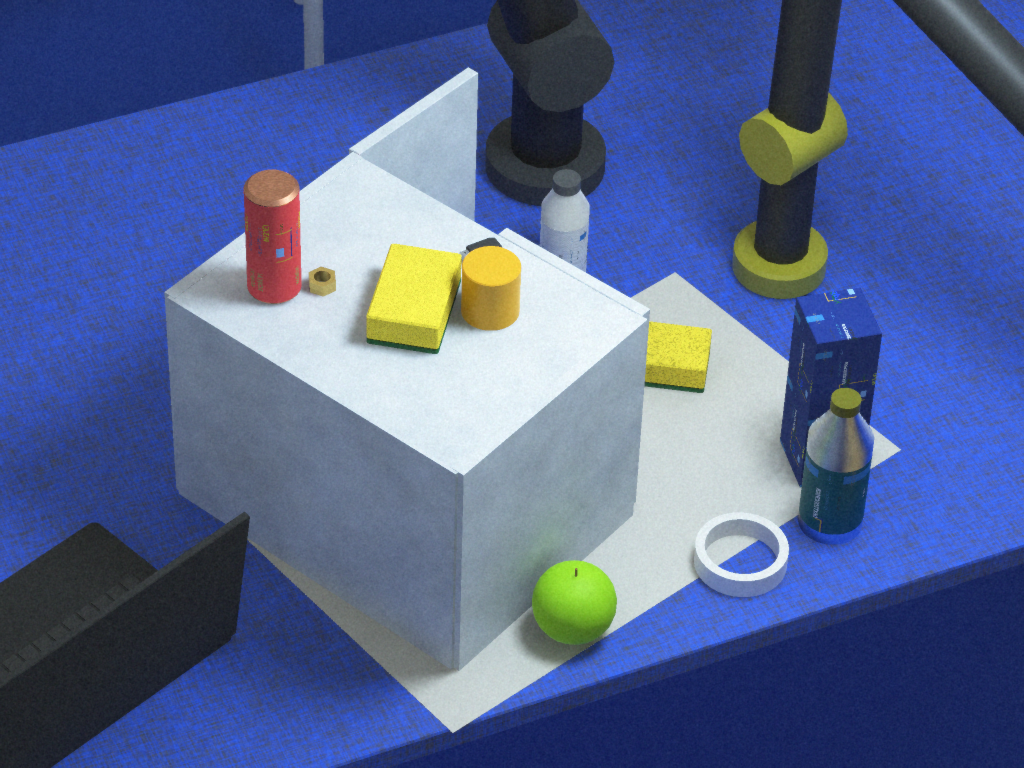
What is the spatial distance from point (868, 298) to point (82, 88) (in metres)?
1.808

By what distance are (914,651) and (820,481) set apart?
104.3 centimetres

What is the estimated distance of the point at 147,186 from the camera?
3.902 m

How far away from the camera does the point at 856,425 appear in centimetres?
344.2

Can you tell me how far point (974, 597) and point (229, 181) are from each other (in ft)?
4.035

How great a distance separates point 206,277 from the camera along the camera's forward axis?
3.389 metres

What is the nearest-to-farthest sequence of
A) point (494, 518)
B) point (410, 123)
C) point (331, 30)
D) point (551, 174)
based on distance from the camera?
point (494, 518) → point (410, 123) → point (551, 174) → point (331, 30)

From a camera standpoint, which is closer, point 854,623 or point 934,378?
point 934,378

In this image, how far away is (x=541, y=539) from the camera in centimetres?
340.7

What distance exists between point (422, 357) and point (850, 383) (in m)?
0.466

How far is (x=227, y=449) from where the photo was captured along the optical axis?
11.316 feet

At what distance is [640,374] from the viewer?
340.9 cm

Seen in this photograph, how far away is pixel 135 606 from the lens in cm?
321.0

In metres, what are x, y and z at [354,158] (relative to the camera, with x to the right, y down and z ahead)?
(-0.161, -0.230, 3.521)

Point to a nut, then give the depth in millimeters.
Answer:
(322, 276), 3386 millimeters

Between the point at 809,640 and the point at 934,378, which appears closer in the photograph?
the point at 934,378

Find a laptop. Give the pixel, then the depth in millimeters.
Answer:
(109,641), 3216 millimeters

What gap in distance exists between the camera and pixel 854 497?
3491mm

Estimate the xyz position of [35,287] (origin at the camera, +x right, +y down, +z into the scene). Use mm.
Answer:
(-521, -106, 3778)
